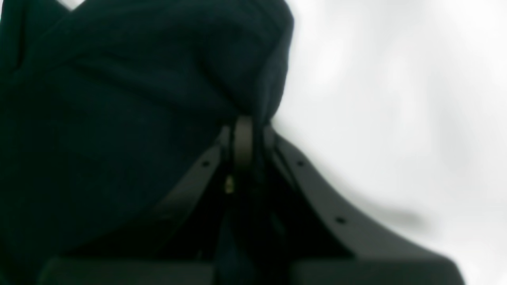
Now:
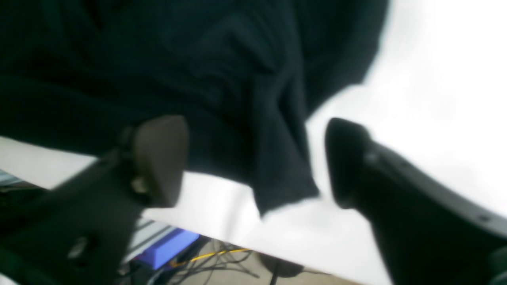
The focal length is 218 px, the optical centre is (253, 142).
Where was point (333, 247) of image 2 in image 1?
out of view
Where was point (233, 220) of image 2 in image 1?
out of view
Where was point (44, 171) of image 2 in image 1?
out of view
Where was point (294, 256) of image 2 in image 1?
out of view
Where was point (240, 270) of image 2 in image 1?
out of view
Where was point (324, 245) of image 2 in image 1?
out of view
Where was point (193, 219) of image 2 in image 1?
out of view
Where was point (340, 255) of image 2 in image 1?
out of view
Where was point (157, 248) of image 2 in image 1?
out of view
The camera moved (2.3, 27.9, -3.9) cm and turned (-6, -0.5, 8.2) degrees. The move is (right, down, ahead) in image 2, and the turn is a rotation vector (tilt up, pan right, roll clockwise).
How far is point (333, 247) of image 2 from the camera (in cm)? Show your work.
Match in image 1: out of view, so can't triangulate
Depth ≈ 19.3 cm
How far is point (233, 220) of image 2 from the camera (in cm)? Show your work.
Match in image 1: out of view, so can't triangulate
Depth ≈ 21.7 cm
